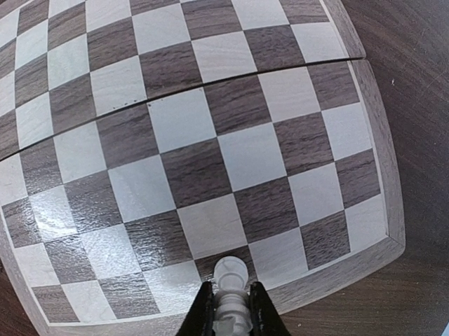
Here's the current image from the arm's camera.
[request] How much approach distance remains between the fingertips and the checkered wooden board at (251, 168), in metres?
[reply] About 0.050 metres, forward only.
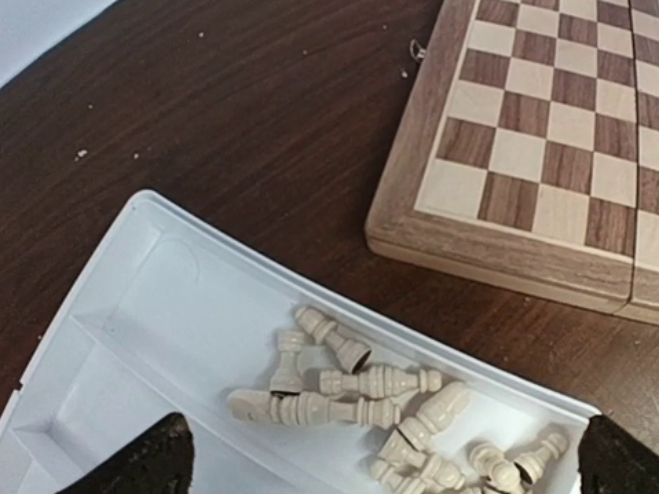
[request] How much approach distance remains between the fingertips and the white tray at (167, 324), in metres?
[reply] About 0.127 metres, forward only.
